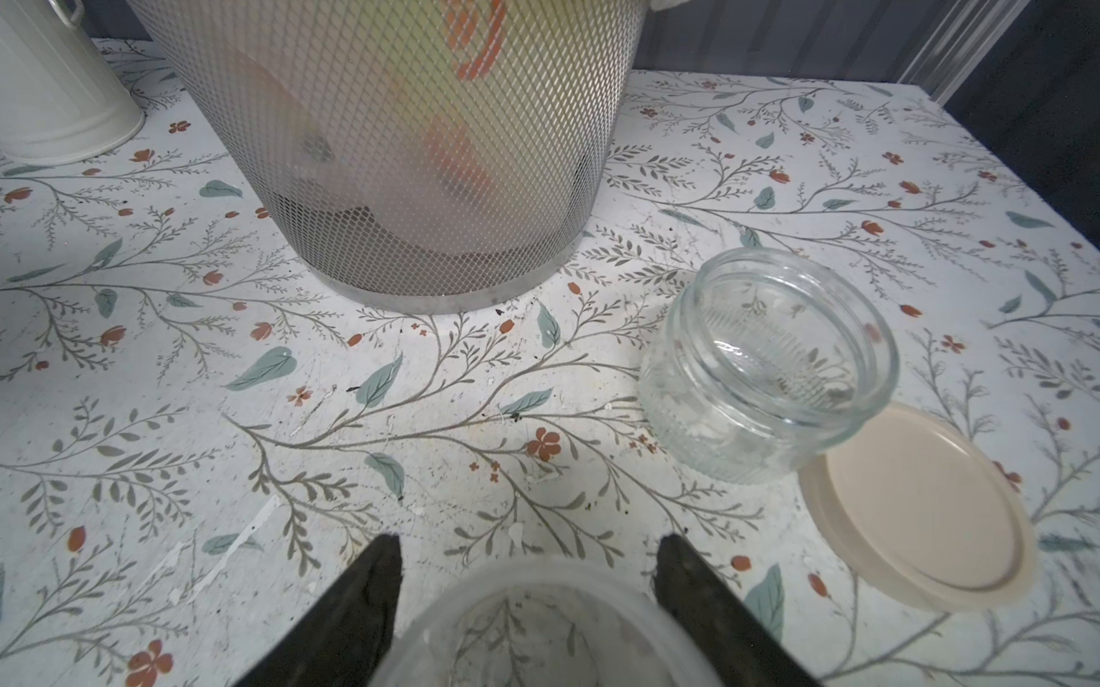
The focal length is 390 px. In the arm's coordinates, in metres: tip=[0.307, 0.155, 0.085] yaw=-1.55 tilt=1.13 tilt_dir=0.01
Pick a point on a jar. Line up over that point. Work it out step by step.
Jar: at (781, 406)
Spot straight below the gripper: (528, 596)
Offset right in the image ≈ 0.086 m
Offset up in the image ≈ 0.047 m
Image right, in the arm's axes = (cos(yaw), sin(yaw)) = (cos(-1.55), sin(-1.55)) = (0.021, -1.000)
Image up, in the arm's axes = (-sin(yaw), cos(yaw)) = (1.000, 0.021)
Move = offset right * image right + offset up * image up = 0.086 * (0.021, -1.000) + 0.047 * (1.000, 0.021) = (0.049, -0.085) m
Target = tip + move = (0.307, 0.155) + (0.049, -0.085) = (0.356, 0.070) m
Length of the move = sqrt(0.049^2 + (-0.085)^2) = 0.098 m
Lined up before moving (within 0.02 m)? 0.098 >= 0.02, so no
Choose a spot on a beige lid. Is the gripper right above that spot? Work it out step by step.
Beige lid: at (914, 506)
Spot straight below the gripper: (528, 596)
Offset right in the image ≈ 0.163 m
Offset up in the image ≈ 0.031 m
Image right, in the arm's axes = (cos(yaw), sin(yaw)) = (cos(-1.55), sin(-1.55)) = (0.021, -1.000)
Image up, in the arm's axes = (-sin(yaw), cos(yaw)) = (1.000, 0.021)
Move = offset right * image right + offset up * image up = 0.163 * (0.021, -1.000) + 0.031 * (1.000, 0.021) = (0.034, -0.162) m
Target = tip + move = (0.307, 0.155) + (0.034, -0.162) = (0.341, -0.007) m
Length of the move = sqrt(0.034^2 + (-0.162)^2) = 0.166 m
Lined up (within 0.02 m)? 0.166 >= 0.02, so no
